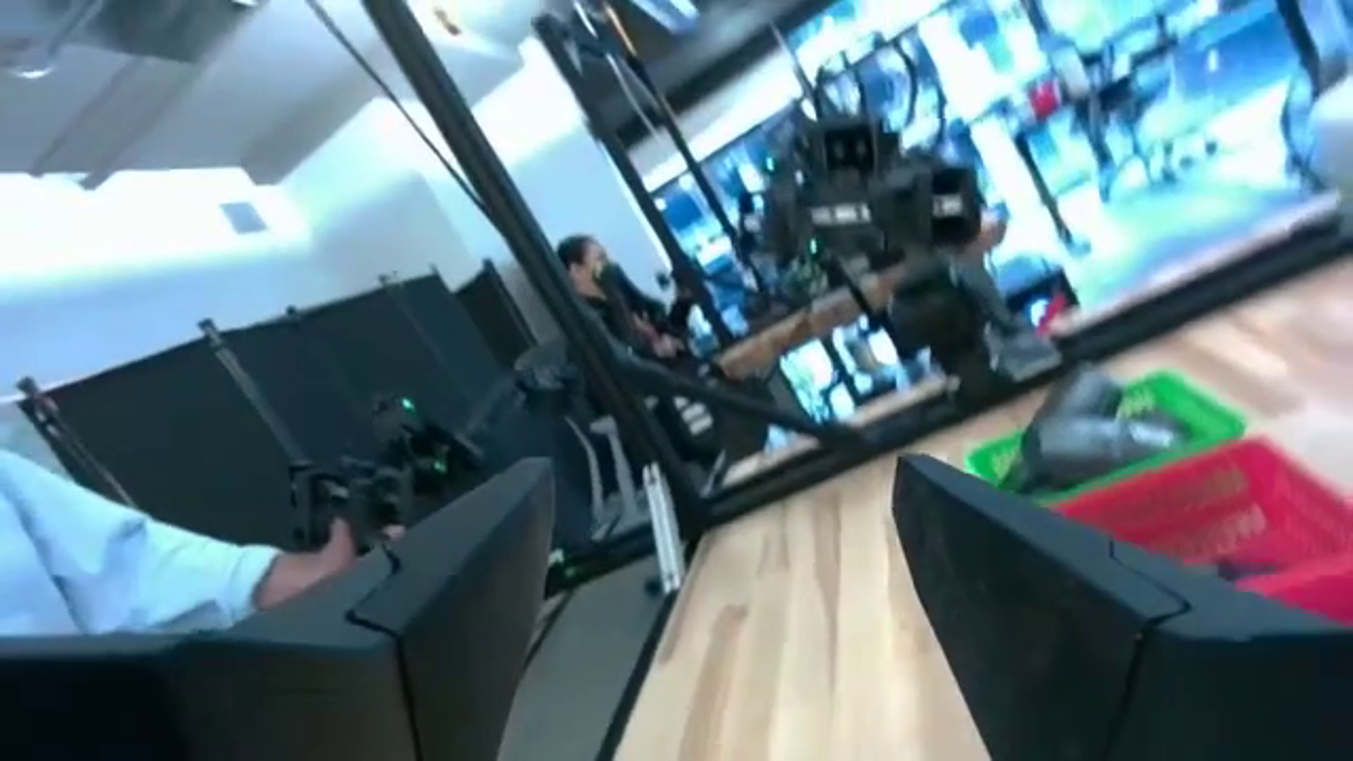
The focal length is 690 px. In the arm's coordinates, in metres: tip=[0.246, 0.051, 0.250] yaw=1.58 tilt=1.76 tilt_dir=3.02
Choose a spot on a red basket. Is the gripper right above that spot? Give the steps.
Red basket: pixel (1233, 508)
Where the gripper would land: below the picture
Error right in the picture ≈ 0.208 m
Error up in the picture ≈ 0.266 m
Picture right, in the arm's axes = (cos(yaw), sin(yaw)) = (cos(1.58), sin(1.58)) = (-0.009, 1.000)
Picture up, in the arm's axes = (-sin(yaw), cos(yaw)) = (-1.000, -0.009)
Move = error right · picture right + error up · picture up = 0.208 · (-0.009, 1.000) + 0.266 · (-1.000, -0.009) = (-0.268, 0.206) m
Goal = tip + move = (0.246, 0.051) + (-0.268, 0.206) = (-0.022, 0.257) m
Distance to move = √((-0.268)² + 0.206²) = 0.338 m
Lined up (within 0.02 m)? 0.338 ≥ 0.02, so no
